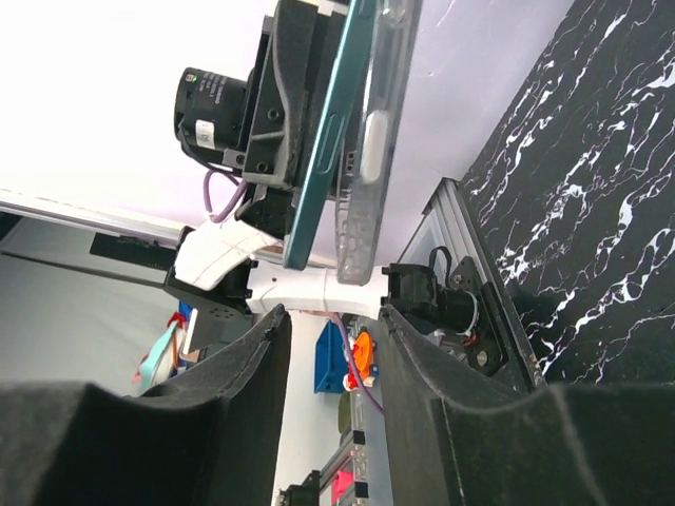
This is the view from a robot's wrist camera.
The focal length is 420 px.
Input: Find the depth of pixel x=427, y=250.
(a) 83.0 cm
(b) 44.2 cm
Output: a
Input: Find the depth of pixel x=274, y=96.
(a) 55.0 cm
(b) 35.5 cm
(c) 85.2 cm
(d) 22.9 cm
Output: d
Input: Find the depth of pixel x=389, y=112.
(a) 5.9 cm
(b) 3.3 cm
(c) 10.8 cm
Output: c
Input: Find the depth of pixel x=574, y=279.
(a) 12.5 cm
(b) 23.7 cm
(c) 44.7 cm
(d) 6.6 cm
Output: c
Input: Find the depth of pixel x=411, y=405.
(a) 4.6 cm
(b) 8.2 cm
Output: b
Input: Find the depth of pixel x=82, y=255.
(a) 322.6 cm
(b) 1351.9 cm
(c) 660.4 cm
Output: a
